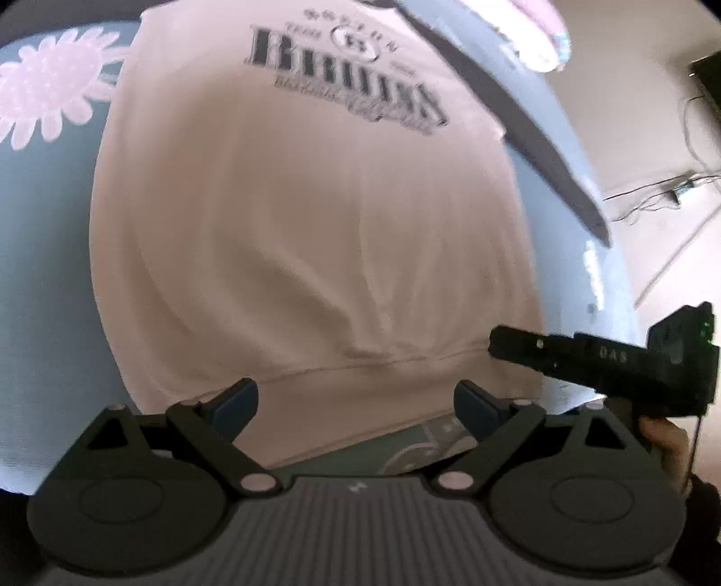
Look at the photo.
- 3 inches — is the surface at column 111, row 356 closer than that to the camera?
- No
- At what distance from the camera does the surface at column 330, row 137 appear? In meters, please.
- Maybe 0.240 meters.
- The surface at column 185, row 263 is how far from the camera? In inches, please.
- About 6.5 inches from the camera.
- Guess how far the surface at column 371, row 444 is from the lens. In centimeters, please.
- 20.4 centimeters.
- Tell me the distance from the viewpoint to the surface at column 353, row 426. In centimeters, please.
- It's 19.9 centimeters away.
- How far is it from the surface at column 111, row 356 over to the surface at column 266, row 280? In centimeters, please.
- ~9.8 centimeters
